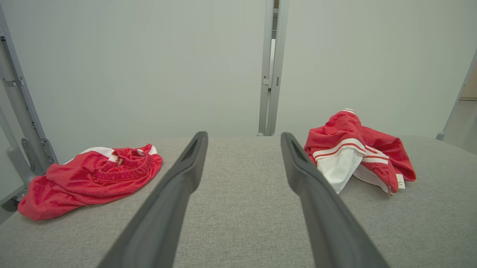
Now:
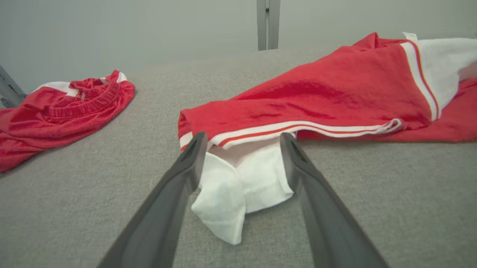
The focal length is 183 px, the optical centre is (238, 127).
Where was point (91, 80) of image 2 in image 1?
[130, 150]
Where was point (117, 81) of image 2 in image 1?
[149, 153]
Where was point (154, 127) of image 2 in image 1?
hidden
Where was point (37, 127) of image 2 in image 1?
[87, 186]
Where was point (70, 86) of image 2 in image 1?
[113, 153]
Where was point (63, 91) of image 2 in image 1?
[105, 155]
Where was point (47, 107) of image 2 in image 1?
[96, 170]
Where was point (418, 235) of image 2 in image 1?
out of view
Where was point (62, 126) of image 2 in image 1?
[108, 188]
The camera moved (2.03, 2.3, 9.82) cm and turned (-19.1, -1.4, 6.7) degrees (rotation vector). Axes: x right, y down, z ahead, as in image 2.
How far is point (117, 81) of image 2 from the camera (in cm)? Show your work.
In image 1: (149, 153)
Lens distortion: small
Corrected for the turn = (149, 153) rotated by (19.1, 1.4, -6.7) degrees = (155, 102)
Parallax in x = 155 - 117 = 38 px
Pixels from centre = 155 - 238 = -83 px
Depth = (focal length * move right - pixels from centre * move ahead) / parallax = (183 * 2.03 - (-83) * 9.82) / 38 = (371.49 - (-815.06)) / 38 = 1186.55 / 38 = 31.2 cm
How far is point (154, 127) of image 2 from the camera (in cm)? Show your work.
In image 1: hidden, so can't triangulate
Estimated depth: about 22.9 cm
